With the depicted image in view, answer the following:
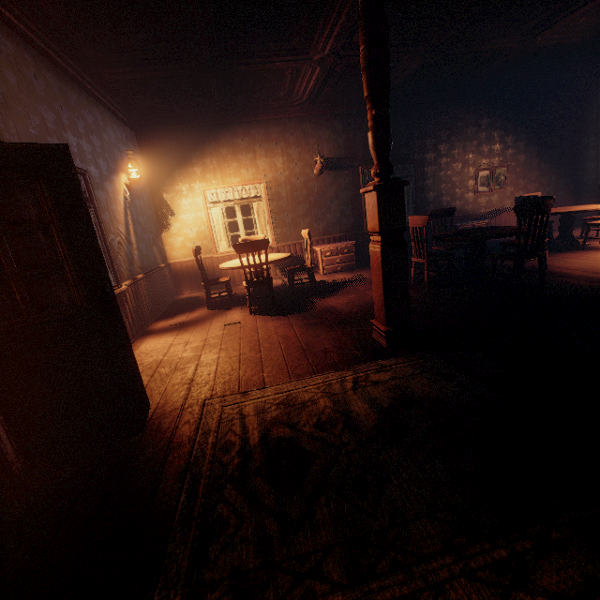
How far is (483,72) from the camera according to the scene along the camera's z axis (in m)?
6.68

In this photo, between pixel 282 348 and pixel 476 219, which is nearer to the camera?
pixel 282 348

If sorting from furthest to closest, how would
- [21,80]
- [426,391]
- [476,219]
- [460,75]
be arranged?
[476,219] > [460,75] > [21,80] > [426,391]

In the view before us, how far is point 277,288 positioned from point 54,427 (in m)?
4.83

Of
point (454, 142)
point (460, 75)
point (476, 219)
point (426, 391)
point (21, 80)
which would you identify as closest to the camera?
point (426, 391)

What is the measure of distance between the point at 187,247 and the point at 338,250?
3.75m

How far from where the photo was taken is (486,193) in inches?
332

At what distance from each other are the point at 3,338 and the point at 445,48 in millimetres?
7383

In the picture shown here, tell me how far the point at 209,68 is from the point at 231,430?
547 centimetres

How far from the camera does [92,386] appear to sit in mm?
2441

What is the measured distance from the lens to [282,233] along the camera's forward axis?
305 inches

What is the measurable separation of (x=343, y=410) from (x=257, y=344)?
5.84ft

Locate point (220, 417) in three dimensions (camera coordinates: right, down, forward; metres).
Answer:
(-0.63, 0.94, 2.39)

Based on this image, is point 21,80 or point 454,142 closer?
point 21,80

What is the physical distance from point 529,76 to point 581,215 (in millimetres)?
4324

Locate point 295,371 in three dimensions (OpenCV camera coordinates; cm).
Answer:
(-4, 71, 298)

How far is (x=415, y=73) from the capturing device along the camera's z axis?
6.20 m

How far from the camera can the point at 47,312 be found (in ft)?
7.29

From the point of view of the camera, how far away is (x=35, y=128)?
322 centimetres

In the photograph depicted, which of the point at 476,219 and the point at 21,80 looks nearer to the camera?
the point at 21,80

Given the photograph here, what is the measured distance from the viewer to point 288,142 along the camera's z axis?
725 cm

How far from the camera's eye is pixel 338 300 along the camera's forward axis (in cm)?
514

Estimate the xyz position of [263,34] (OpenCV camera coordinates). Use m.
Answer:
(-0.50, -3.69, 4.16)
